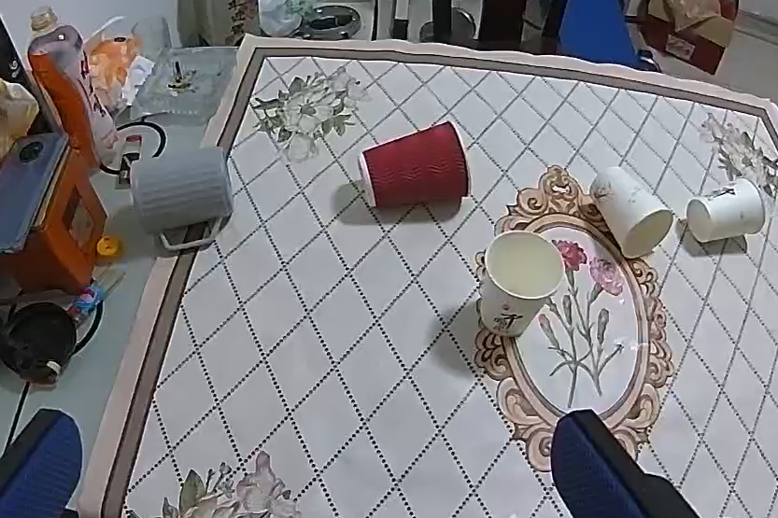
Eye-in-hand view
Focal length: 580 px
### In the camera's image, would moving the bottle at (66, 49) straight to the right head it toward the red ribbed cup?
yes

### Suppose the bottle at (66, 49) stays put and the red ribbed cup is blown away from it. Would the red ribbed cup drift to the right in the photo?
yes

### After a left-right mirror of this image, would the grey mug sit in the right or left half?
right

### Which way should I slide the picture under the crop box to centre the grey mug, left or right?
right

